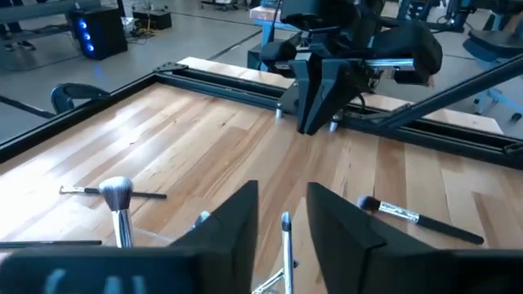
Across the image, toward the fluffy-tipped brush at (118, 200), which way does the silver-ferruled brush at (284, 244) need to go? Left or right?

left

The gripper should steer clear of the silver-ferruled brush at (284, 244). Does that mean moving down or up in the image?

up

